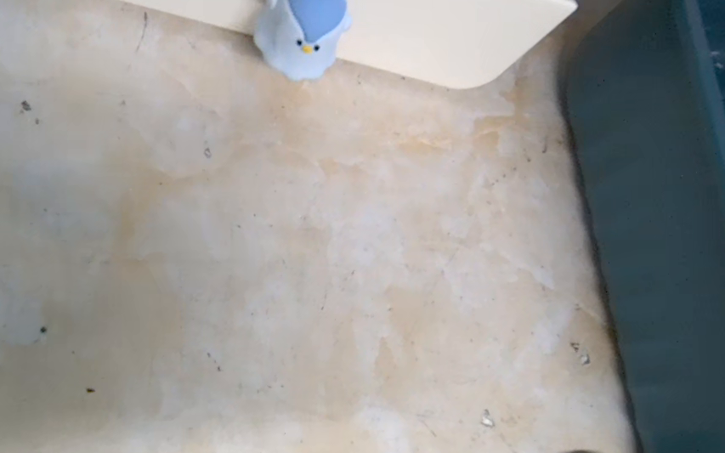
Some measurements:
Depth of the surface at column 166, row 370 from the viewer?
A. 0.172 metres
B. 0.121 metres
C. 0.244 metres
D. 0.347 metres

A.

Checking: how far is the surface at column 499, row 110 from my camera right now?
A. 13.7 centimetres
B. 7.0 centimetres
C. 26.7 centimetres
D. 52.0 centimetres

C.

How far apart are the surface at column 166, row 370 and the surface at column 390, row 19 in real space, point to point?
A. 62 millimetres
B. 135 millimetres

B.

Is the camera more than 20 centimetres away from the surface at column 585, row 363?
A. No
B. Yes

B.

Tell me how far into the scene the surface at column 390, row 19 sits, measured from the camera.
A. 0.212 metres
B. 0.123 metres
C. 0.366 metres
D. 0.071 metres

A.

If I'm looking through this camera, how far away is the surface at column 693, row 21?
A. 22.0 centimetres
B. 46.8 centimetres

A.

